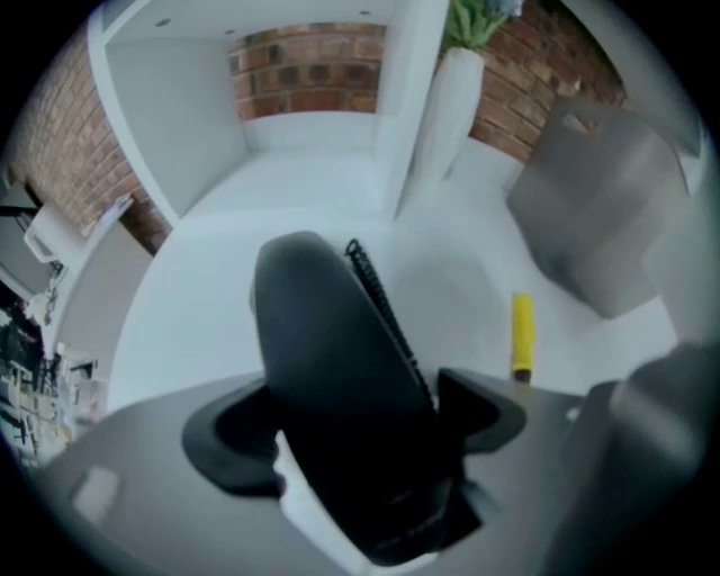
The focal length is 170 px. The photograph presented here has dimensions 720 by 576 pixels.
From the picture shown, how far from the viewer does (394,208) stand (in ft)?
0.522

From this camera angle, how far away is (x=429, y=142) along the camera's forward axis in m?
0.192

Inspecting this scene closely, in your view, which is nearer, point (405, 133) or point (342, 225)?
point (405, 133)

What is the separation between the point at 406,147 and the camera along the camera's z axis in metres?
0.109

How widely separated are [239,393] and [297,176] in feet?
0.822

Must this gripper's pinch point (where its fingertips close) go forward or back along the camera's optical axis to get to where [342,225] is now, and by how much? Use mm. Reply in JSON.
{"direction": "forward", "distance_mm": 55}

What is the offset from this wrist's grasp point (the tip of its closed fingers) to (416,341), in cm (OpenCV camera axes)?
(3.2, -1.4, 0.8)

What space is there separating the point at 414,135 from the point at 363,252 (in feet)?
0.339

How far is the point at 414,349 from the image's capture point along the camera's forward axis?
0.115 meters

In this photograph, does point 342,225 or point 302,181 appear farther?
point 302,181

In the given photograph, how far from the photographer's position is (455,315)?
13.0 centimetres

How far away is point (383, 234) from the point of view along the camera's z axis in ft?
0.542

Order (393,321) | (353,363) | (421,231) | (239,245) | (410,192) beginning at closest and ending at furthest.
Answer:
(353,363) → (393,321) → (239,245) → (421,231) → (410,192)

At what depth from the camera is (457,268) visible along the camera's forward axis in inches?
6.11

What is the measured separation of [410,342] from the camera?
11.8 cm

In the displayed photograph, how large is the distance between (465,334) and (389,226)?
0.416ft

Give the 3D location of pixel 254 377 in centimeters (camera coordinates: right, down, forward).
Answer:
(-7.3, 6.1, 9.6)

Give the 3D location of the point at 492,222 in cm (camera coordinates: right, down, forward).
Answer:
(19.8, -10.0, 21.1)

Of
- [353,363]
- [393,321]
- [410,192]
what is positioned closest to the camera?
[353,363]

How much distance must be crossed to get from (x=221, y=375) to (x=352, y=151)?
1.166ft

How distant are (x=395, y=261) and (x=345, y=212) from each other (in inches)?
3.08

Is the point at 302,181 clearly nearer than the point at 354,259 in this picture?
No

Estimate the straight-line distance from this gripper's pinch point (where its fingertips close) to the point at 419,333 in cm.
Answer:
4.1

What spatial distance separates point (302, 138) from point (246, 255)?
0.272 meters

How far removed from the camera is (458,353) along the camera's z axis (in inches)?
4.50

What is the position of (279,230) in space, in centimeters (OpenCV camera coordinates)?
(-8.3, -5.9, 15.6)

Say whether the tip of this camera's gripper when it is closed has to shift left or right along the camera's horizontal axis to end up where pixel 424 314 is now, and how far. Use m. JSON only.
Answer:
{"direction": "right", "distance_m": 0.042}
